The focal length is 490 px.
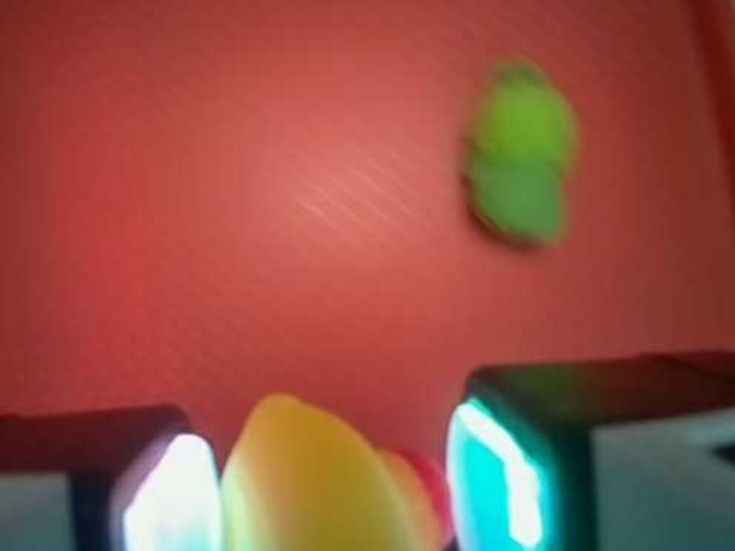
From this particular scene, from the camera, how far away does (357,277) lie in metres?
0.241

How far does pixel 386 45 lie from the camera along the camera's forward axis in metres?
0.243

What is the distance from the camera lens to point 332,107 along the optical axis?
24.2 centimetres

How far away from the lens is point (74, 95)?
240 mm

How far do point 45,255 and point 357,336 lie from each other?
0.168 metres

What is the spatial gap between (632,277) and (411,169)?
12.0 cm

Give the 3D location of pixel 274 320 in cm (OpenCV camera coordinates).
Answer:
(-4.5, 2.2, 24.0)

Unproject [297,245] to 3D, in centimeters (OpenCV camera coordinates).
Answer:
(-3.5, -1.5, 24.1)

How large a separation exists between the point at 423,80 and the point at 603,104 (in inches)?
3.56

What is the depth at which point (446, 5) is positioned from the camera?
0.799 feet

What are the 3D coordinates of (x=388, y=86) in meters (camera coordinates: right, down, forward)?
(0.011, -0.094, 0.243)

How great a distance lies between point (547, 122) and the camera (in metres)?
0.224

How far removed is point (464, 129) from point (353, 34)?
0.074 metres

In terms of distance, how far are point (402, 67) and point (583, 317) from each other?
0.498ft

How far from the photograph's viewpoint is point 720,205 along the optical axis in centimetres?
24.1

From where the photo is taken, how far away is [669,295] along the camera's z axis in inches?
9.51

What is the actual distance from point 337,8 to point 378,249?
125mm

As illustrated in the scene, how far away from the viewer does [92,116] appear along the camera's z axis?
0.240m
